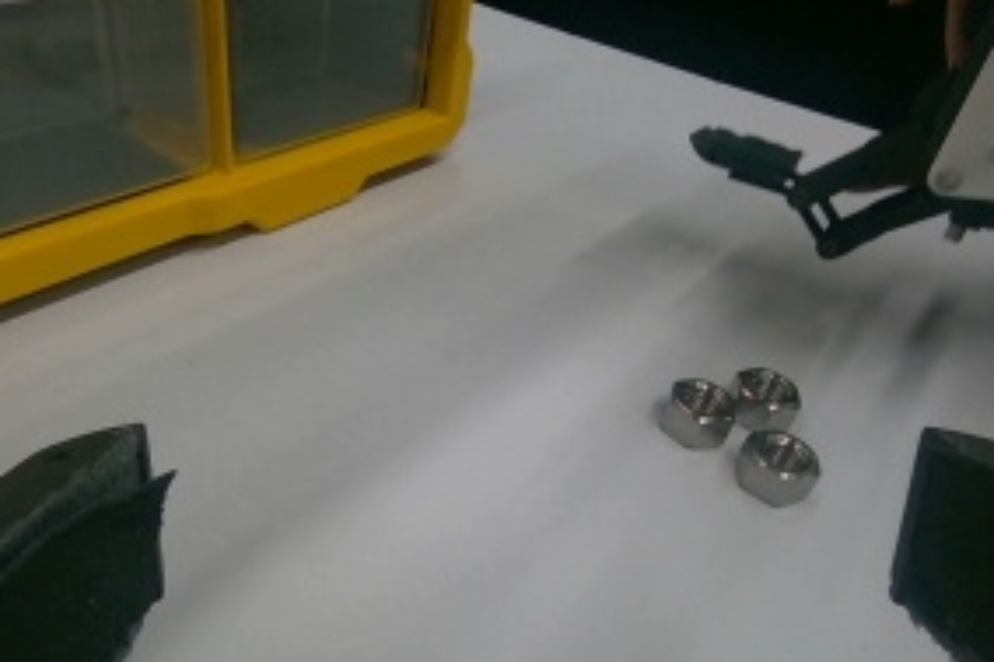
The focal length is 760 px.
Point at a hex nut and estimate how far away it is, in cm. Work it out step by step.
Location: (764, 394)
Endpoints: (736, 399), (799, 399)
Size in pixels = 799 - 736 = 63 px
Real size: about 2.1 cm
Distance from the camera = focal length * real size / size in pixels = 760 * 2.1 / 63 = 25.3 cm
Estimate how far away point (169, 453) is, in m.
0.21
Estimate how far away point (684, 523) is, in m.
0.22
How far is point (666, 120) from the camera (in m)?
0.47
